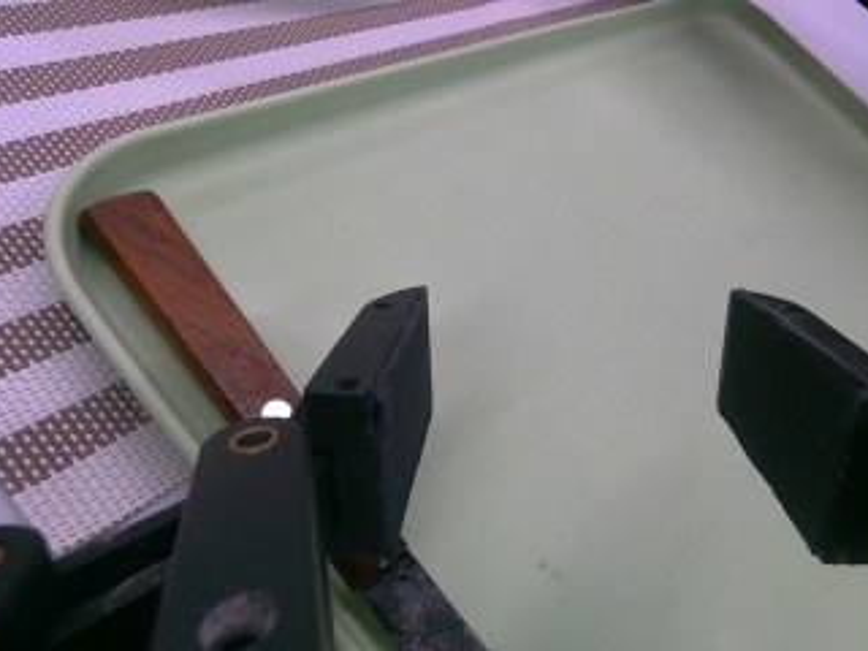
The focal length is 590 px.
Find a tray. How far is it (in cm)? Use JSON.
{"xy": [603, 169], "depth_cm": 22.4}
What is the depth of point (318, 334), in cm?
14.4
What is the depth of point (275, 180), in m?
0.161
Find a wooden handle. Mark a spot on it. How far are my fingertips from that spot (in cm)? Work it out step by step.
Where the fingertips would meet: pixel (570, 336), depth ≈ 11.2 cm
Wooden handle: pixel (128, 223), depth ≈ 12.6 cm
Forward = object depth - fingertip depth = 12.6 - 11.2 = 1.4 cm
Right of the fingertips ≈ -9.4 cm
Down from the fingertips ≈ -2.4 cm
Total distance = sqrt(forward^2 + right^2 + down^2) = sqrt(1.4^2 + (-9.4)^2 + (-2.4)^2) = 9.8 cm
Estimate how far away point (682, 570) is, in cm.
15.1
